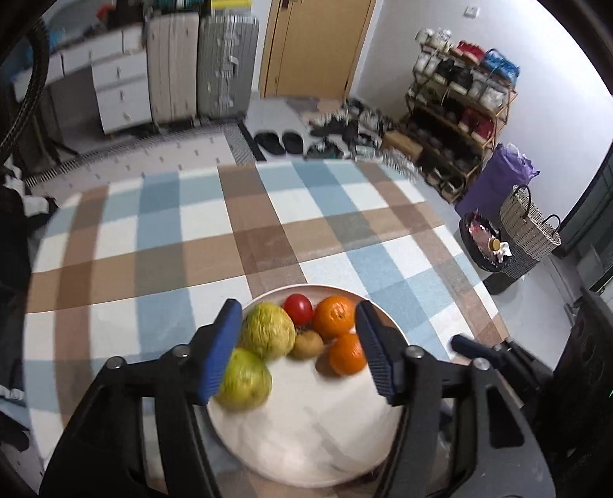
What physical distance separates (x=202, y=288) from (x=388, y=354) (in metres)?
0.257

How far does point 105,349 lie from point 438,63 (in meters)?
2.110

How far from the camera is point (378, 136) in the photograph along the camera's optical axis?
1919 millimetres

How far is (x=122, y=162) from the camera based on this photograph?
1.163 meters

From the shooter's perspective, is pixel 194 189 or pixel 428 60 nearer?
pixel 194 189

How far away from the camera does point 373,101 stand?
2.437 meters

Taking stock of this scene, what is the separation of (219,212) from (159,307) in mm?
177

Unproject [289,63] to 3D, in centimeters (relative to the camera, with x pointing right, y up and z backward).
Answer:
(-17.2, 206.2, -209.7)

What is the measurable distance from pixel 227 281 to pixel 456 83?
1.792 metres

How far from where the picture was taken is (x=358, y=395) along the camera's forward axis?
23.2 centimetres

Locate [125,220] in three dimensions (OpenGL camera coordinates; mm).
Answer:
(-293, 45, -308)

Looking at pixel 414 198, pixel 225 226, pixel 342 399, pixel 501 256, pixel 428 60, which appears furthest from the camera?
pixel 428 60

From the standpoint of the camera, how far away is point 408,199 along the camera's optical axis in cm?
49.5

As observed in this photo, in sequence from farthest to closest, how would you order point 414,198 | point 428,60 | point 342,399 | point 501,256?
1. point 428,60
2. point 501,256
3. point 414,198
4. point 342,399

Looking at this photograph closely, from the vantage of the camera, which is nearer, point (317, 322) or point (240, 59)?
point (317, 322)

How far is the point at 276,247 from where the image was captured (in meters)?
0.341

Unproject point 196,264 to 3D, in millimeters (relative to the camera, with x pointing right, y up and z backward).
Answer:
(-146, -21, -297)

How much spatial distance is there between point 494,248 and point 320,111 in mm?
2147

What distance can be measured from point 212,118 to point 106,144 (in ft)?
2.976

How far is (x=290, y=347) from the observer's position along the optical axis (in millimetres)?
222

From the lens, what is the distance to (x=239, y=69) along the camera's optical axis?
4.639ft

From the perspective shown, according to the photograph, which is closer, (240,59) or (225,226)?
(225,226)

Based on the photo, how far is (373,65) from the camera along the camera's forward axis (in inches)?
88.38
